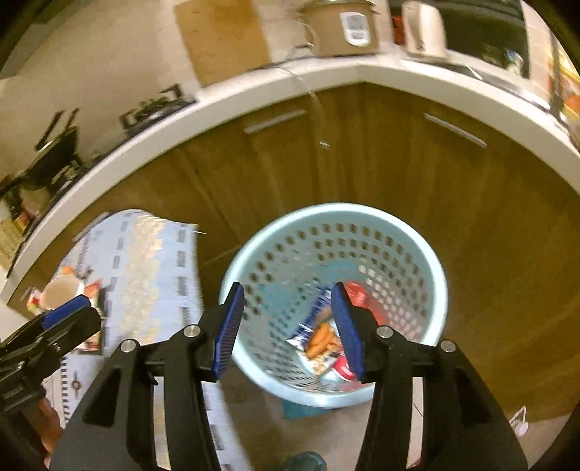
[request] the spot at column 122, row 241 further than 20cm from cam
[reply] yes
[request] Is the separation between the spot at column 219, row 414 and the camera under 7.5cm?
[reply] no
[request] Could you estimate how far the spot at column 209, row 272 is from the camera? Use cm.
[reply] Roughly 64.3cm.
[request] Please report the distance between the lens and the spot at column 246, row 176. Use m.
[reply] It's about 0.506m away.
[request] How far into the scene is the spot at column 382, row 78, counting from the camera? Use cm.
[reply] Approximately 37.1cm.
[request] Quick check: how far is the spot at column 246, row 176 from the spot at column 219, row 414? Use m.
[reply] That's roughly 0.472m.
